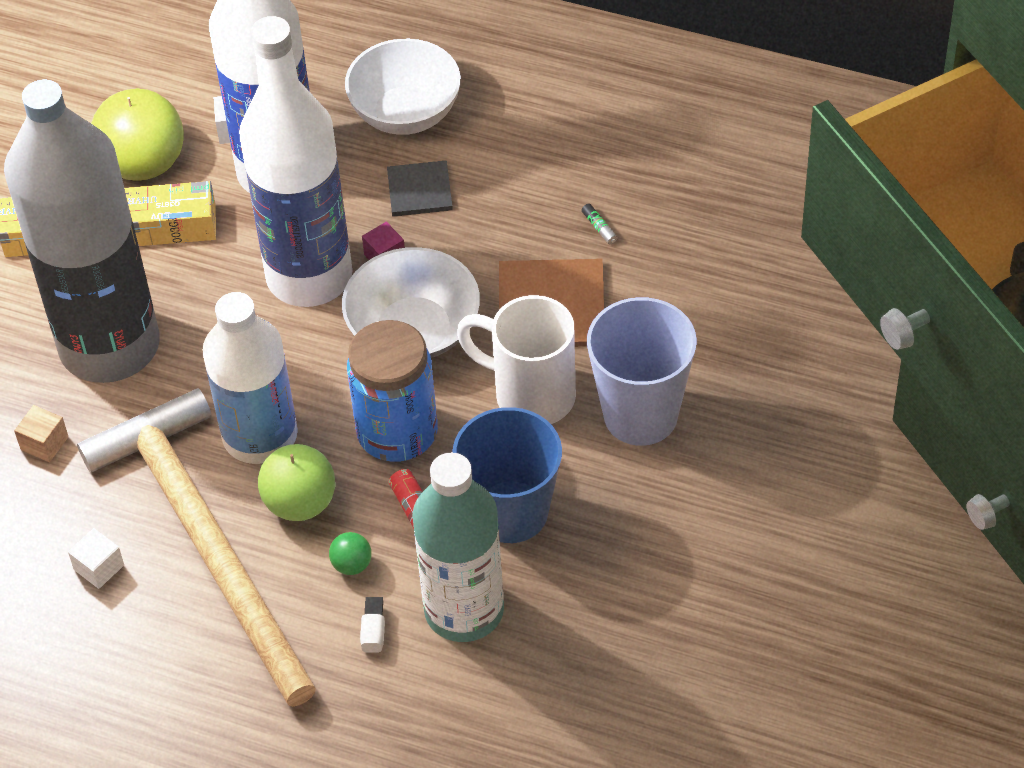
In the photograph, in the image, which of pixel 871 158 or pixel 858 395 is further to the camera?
pixel 858 395

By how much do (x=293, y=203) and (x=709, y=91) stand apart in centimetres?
45.0

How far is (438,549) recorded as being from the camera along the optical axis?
6.182ft

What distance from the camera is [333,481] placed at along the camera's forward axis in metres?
2.042

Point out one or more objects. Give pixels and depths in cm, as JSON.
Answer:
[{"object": "block", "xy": [41, 433], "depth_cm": 208.6}, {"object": "plug", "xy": [372, 625], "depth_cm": 198.1}]

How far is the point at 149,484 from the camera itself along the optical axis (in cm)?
208.8

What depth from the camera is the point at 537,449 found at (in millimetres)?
2033

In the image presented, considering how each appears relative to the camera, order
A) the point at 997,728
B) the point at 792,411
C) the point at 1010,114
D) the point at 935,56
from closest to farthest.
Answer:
the point at 1010,114 → the point at 997,728 → the point at 792,411 → the point at 935,56

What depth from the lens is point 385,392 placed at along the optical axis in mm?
2013

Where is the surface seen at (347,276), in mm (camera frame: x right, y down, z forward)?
(-142, -93, 2196)

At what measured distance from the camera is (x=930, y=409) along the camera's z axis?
6.591 ft

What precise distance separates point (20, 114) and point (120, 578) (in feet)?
1.715

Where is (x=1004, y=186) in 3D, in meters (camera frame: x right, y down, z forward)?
(0.356, -0.143, 1.832)

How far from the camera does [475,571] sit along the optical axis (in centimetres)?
191.1

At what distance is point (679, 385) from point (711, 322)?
5.93 inches

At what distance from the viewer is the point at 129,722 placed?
6.422 feet

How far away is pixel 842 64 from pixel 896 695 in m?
0.710

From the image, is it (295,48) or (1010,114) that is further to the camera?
(295,48)
